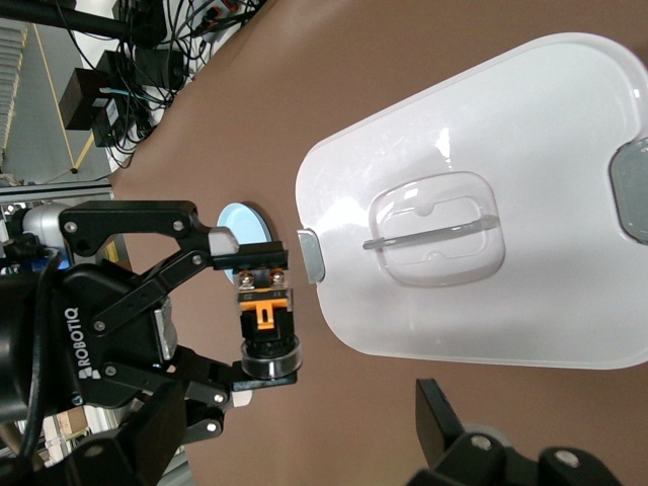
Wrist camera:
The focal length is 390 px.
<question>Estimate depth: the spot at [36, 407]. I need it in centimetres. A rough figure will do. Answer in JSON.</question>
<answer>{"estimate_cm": 20}</answer>
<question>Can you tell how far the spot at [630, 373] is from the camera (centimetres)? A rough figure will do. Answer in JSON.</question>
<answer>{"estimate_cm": 39}</answer>
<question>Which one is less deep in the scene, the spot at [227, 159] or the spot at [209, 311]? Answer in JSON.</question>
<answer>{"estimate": "spot at [227, 159]"}</answer>
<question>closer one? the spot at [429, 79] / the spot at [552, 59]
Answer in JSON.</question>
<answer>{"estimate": "spot at [552, 59]"}</answer>
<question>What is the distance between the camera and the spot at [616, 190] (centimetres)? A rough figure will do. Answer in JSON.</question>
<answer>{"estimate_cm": 25}</answer>
